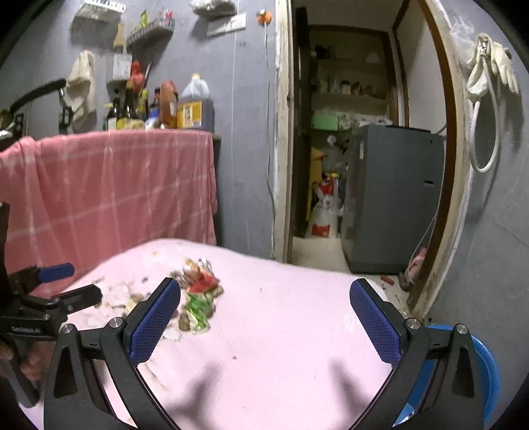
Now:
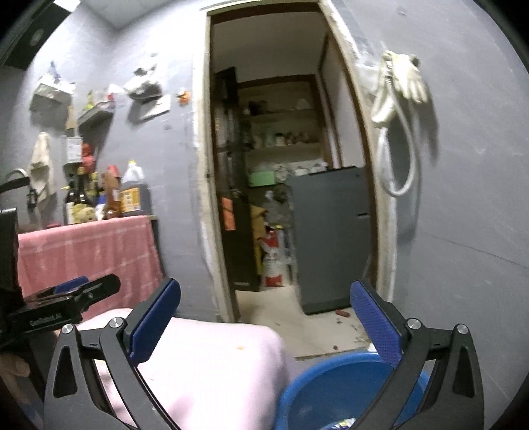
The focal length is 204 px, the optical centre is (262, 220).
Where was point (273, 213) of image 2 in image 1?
[332, 159]
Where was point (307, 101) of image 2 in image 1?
[378, 56]
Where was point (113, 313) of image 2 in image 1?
[159, 244]
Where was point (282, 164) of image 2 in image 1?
[346, 113]
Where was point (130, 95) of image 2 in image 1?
[195, 11]
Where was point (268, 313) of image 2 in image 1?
[315, 263]
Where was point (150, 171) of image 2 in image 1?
[217, 88]
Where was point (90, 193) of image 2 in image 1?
[138, 109]
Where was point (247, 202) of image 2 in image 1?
[309, 143]
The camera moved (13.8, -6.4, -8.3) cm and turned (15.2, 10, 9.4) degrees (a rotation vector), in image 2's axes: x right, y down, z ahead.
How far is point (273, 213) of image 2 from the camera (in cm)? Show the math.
Same point in image 1: (332, 159)
Lens distortion: too large to triangulate
Depth ≈ 177.4 cm
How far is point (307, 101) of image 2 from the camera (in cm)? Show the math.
Same point in image 1: (378, 56)
Lens distortion: too large to triangulate
Depth ≈ 187.2 cm
